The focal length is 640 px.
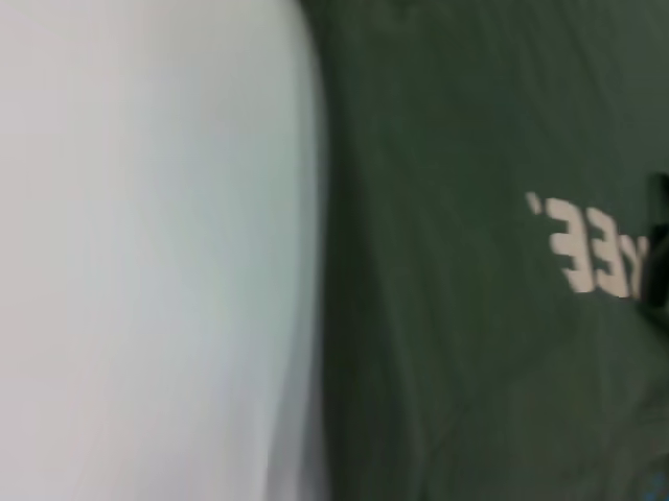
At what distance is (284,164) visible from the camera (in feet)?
0.803

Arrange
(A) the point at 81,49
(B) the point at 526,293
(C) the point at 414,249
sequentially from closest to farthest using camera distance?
(A) the point at 81,49 → (C) the point at 414,249 → (B) the point at 526,293

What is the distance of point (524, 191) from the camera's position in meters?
0.340

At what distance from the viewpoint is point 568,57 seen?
0.410 metres

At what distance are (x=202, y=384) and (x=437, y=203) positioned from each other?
5.57 inches

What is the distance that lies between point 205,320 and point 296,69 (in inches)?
4.51

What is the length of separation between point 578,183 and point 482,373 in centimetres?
16.0

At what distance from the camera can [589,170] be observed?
391 millimetres

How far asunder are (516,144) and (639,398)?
0.159 metres

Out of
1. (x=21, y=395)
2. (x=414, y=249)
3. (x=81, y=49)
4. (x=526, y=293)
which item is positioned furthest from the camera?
(x=526, y=293)

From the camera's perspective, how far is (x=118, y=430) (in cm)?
18.2

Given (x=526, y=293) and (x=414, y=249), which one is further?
(x=526, y=293)

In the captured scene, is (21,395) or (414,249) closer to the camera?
(21,395)

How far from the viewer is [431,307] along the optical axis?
0.269 m

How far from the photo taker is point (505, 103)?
1.150 ft

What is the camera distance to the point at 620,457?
0.336 metres

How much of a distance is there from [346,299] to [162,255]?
0.075m

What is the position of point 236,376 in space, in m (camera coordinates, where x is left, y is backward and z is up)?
(0.030, -0.209, -0.040)

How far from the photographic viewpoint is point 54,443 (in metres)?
0.171

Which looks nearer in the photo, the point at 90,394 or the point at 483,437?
the point at 90,394

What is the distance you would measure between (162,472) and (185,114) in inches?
4.64

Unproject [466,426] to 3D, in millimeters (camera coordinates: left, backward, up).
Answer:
(-58, -266, -71)

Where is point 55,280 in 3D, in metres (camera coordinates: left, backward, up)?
(0.077, -0.181, -0.007)
